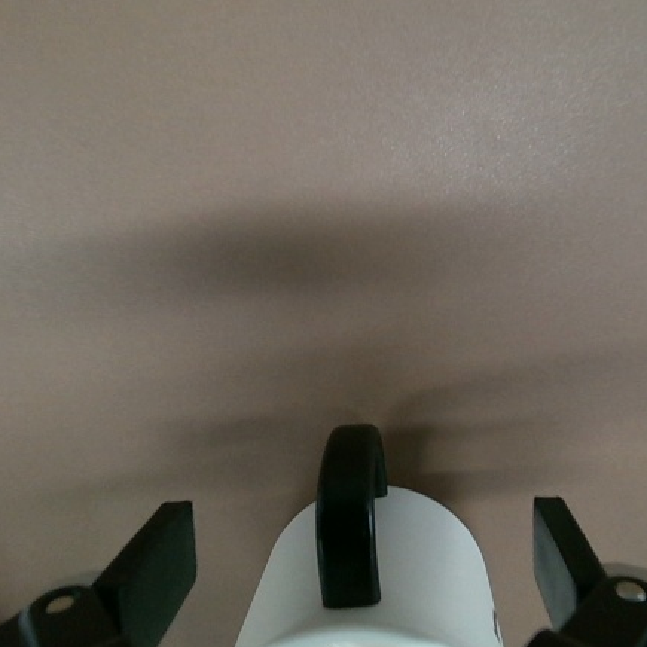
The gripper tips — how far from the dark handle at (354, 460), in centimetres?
1.4 centimetres
